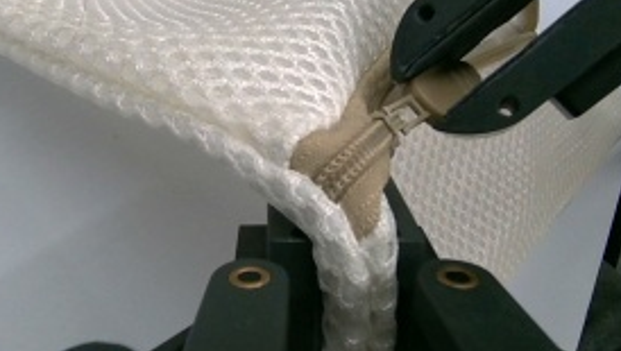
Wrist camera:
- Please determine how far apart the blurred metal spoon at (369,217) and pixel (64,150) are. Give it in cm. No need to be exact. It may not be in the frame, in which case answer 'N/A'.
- N/A
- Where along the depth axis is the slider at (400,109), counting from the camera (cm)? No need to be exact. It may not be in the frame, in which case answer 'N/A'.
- 8 centimeters
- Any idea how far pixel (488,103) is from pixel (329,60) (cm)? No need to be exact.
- 3 centimeters
